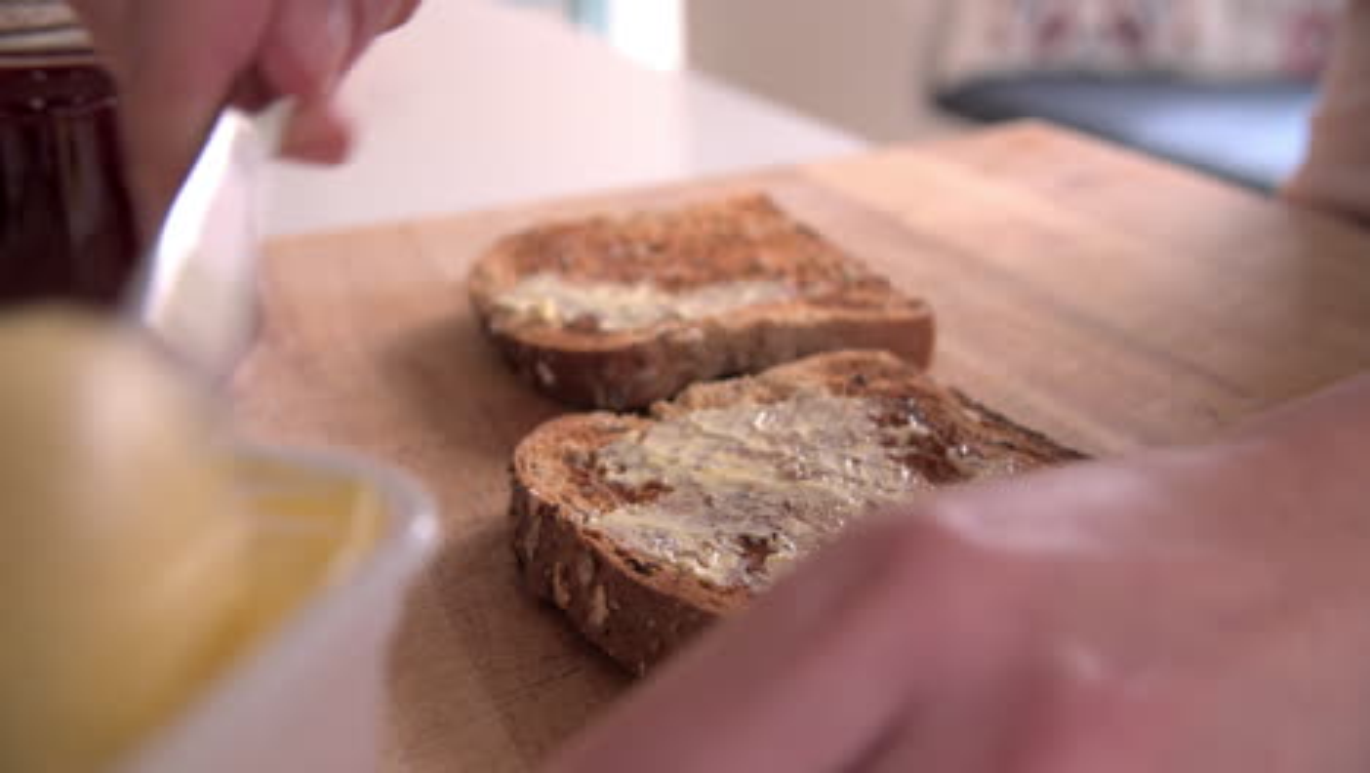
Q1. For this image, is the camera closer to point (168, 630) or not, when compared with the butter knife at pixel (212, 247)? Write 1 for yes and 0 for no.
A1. 1

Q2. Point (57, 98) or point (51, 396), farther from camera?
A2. Looks like point (57, 98).

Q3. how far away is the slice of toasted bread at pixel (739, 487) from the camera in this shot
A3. Looks like 42.0 cm.

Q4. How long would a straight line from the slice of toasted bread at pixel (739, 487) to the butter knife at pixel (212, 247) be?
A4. Roughly 12.3 cm.

